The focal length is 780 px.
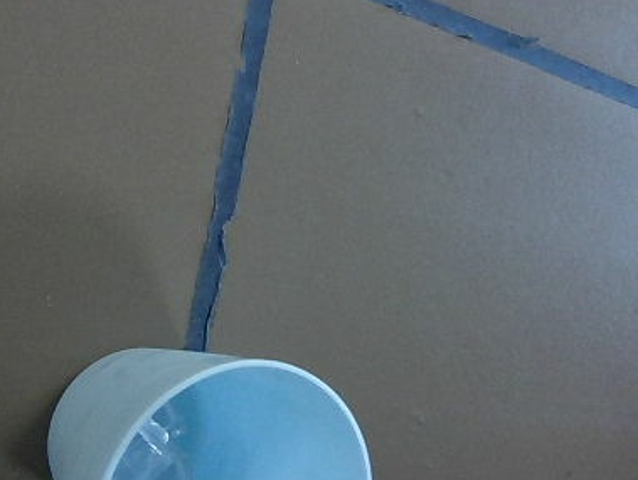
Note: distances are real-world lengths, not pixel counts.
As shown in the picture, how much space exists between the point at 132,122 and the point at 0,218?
0.174 feet

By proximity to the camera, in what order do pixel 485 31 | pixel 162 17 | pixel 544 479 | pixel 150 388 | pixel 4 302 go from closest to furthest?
1. pixel 150 388
2. pixel 4 302
3. pixel 162 17
4. pixel 485 31
5. pixel 544 479

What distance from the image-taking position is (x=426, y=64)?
0.32 m

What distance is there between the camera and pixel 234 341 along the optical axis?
0.920ft

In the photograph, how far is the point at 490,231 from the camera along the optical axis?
34.7 cm

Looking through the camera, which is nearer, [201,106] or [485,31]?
[201,106]

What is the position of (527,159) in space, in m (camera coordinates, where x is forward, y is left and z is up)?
(0.357, -0.092, 0.036)

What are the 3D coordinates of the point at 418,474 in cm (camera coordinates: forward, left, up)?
(33.1, -4.1, -9.7)

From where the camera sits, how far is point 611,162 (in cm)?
38.8

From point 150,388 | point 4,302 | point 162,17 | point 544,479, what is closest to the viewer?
point 150,388

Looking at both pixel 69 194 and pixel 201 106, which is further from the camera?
pixel 201 106

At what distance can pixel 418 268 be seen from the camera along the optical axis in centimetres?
32.6

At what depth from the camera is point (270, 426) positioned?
0.774ft

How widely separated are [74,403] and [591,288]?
256mm

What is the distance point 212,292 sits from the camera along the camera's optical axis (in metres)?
0.27

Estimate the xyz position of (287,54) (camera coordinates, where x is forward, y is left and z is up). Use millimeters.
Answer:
(287, 12, 68)

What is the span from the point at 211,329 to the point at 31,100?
0.10 m

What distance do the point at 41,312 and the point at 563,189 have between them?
0.24m

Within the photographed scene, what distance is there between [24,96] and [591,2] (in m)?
0.27

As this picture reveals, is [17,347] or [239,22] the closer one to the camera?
[17,347]

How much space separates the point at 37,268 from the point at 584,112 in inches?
10.26

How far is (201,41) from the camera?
267 millimetres

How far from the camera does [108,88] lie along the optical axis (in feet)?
0.82
